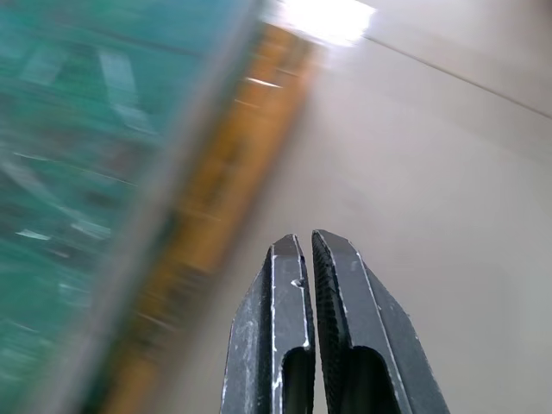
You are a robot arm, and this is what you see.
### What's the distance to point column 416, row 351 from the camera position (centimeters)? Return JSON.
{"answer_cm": 5.7}

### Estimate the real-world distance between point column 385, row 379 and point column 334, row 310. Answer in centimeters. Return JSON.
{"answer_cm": 1.6}

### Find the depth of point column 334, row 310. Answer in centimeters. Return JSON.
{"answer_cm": 6.7}

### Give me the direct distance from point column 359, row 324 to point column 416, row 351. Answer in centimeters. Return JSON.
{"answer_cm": 1.0}

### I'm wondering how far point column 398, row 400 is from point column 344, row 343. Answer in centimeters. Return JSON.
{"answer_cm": 1.3}

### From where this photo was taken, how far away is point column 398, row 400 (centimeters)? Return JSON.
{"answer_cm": 5.1}

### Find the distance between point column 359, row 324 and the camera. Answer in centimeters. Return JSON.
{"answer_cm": 6.2}

